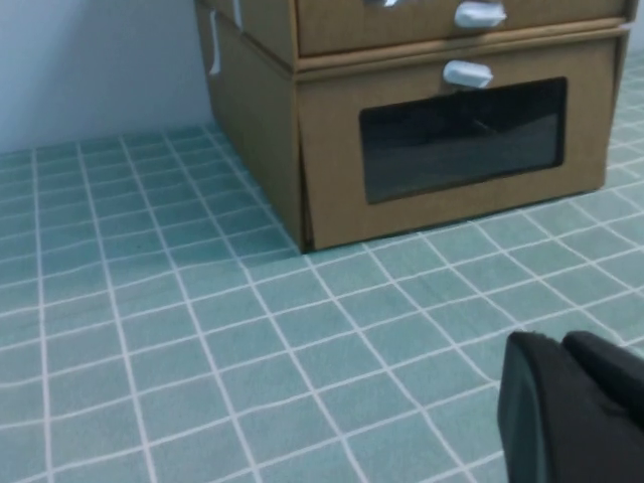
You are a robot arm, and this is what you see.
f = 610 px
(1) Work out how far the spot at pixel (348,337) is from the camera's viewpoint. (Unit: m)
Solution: 0.367
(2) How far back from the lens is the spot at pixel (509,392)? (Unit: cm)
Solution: 11.2
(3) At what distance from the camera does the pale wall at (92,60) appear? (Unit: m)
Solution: 0.593
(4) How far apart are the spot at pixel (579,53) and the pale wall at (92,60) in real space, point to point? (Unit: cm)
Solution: 43.4
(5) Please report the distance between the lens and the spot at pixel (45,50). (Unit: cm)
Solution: 57.4
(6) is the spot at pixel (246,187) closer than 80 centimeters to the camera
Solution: yes
